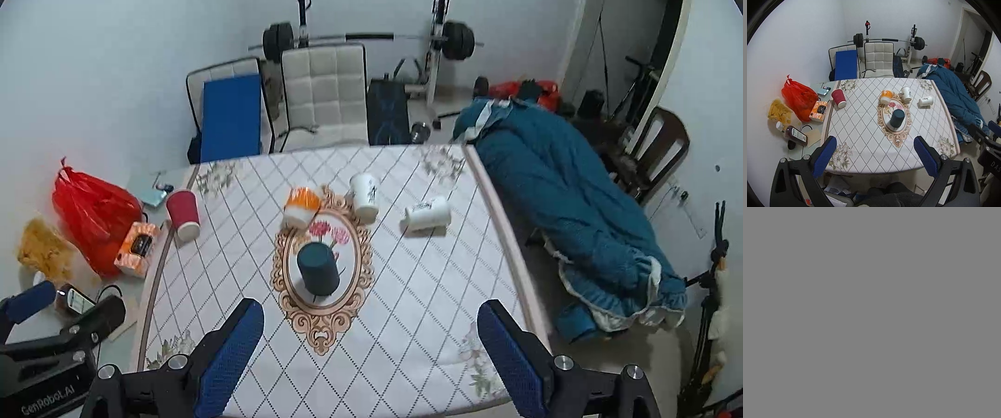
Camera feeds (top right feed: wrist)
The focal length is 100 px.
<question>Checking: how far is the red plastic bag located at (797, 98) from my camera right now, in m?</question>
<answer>0.475</answer>
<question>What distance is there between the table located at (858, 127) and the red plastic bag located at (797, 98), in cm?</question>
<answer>43.3</answer>
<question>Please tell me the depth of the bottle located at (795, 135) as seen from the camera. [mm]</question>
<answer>373</answer>
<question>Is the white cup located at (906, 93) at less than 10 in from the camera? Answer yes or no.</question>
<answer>no</answer>
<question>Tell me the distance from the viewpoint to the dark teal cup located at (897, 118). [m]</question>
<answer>0.472</answer>
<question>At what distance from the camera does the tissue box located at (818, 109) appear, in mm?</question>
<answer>550</answer>
